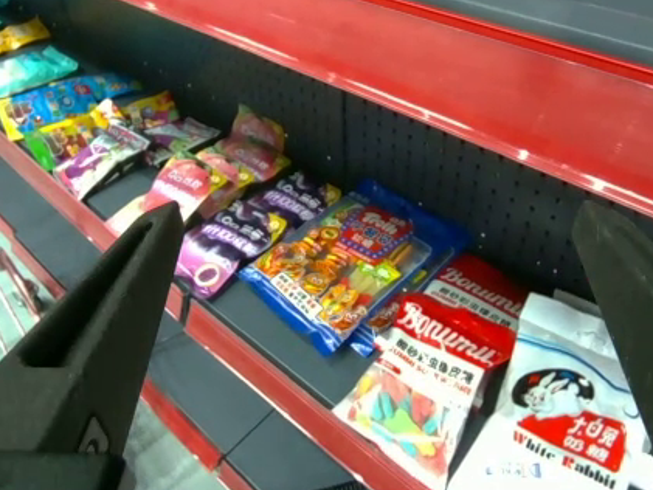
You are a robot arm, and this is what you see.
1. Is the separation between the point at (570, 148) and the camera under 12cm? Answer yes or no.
no
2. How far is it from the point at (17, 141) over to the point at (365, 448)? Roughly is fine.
Going straight from the point at (17, 141) to the point at (365, 448) covers 79cm.
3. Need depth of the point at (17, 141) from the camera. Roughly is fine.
As far as I can tell, the point at (17, 141) is 89cm from the camera.
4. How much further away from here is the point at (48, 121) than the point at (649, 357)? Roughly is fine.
The offset in depth of the point at (48, 121) relative to the point at (649, 357) is 81cm.
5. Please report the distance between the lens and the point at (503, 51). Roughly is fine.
From the lens, the point at (503, 51) is about 17cm away.
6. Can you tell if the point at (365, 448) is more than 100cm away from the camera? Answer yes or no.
no
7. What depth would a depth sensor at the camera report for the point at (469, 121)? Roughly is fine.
The point at (469, 121) appears at a camera distance of 18cm.
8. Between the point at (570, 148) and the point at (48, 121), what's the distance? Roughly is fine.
The distance from the point at (570, 148) to the point at (48, 121) is 95cm.
